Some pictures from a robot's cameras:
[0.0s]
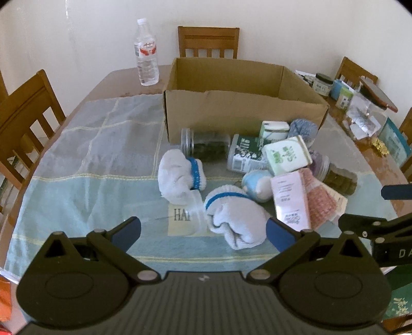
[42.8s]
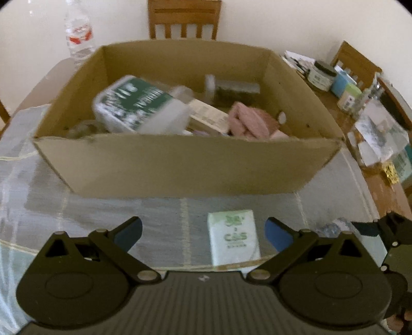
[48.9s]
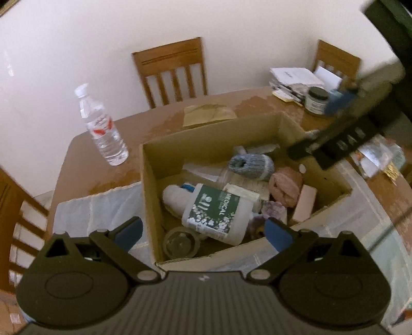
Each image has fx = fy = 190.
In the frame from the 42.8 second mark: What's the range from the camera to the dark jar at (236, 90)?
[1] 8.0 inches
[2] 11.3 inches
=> 2
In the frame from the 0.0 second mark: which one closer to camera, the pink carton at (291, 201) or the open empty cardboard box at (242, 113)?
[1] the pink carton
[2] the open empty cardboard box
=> 1
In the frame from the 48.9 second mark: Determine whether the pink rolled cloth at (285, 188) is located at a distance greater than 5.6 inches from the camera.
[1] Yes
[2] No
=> 1
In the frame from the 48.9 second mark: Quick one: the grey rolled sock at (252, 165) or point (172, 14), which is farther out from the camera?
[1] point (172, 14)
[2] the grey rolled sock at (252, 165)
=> 1
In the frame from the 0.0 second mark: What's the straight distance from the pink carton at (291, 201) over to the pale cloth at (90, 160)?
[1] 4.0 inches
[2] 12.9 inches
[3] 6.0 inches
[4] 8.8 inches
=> 2
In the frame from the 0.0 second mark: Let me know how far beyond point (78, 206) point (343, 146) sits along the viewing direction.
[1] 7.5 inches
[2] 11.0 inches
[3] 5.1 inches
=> 3
